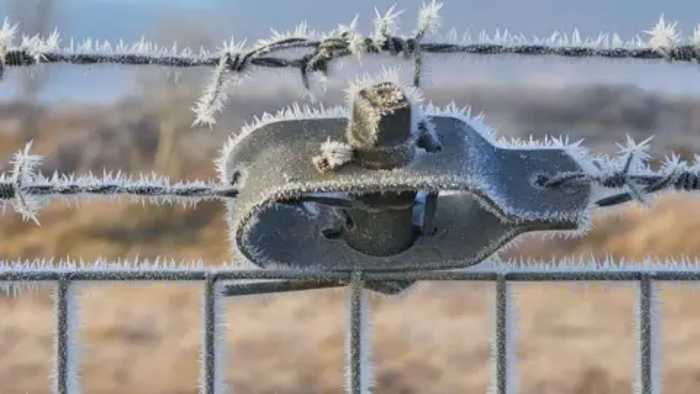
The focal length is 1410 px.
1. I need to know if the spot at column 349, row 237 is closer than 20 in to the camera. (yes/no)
yes
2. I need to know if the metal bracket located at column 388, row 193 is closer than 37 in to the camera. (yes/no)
yes
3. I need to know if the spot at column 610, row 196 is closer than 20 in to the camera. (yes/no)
yes
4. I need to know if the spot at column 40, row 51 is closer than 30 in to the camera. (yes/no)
yes
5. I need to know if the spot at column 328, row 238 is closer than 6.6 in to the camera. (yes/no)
no
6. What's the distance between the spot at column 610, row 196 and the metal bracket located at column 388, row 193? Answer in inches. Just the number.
2.4
